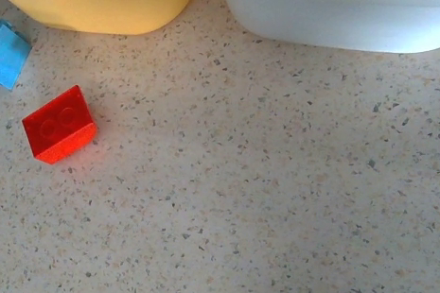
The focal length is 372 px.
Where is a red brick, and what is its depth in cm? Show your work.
Position in the image: (58, 124)
Endpoints: (30, 147), (88, 110)
Apparent span = √((88 - 30)² + (147 - 110)²) = 69 px
Real span ≈ 4.7 cm
Distance = focal length × real span / apparent span = 372 × 4.7 / 69 = 25.3 cm
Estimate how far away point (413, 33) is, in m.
0.172
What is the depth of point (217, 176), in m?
0.226
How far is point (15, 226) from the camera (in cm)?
27.0
